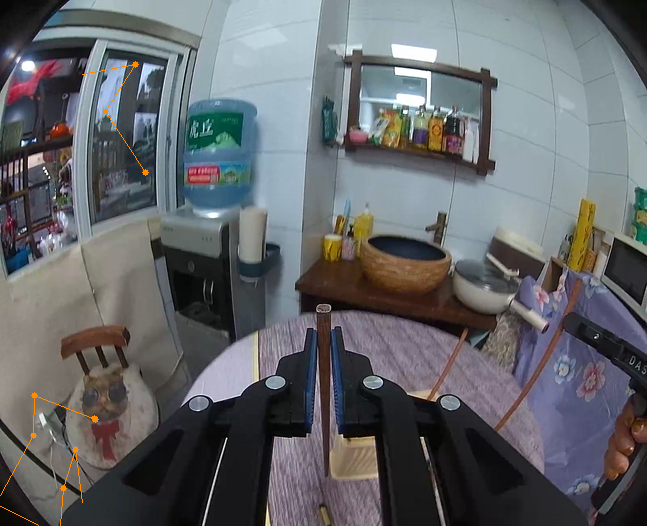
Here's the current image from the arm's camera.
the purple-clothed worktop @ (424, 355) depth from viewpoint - 58.7 centimetres.
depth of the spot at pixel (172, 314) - 92.8 centimetres.
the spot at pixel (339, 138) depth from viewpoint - 90.0 centimetres.
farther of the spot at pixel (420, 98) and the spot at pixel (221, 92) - The spot at pixel (420, 98).
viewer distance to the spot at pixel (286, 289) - 104.4 centimetres.
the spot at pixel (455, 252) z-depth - 114.3 centimetres.
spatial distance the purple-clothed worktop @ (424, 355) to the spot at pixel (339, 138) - 84.3 centimetres.
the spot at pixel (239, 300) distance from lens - 88.1 centimetres.
